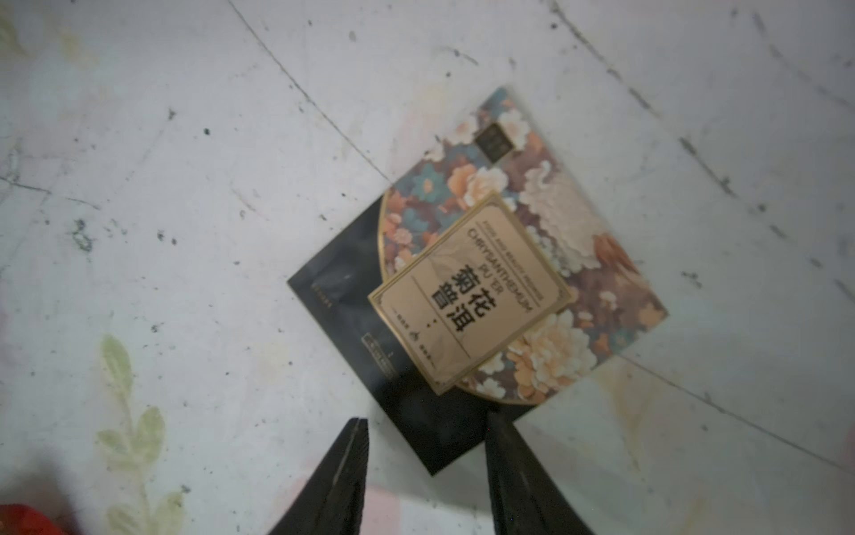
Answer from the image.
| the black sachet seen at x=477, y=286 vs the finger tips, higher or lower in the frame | higher |
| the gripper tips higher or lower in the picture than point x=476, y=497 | higher |
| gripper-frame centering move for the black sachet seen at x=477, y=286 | 0.7 in to the right and 1.5 in up |
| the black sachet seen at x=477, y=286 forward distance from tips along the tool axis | 0.8 in |
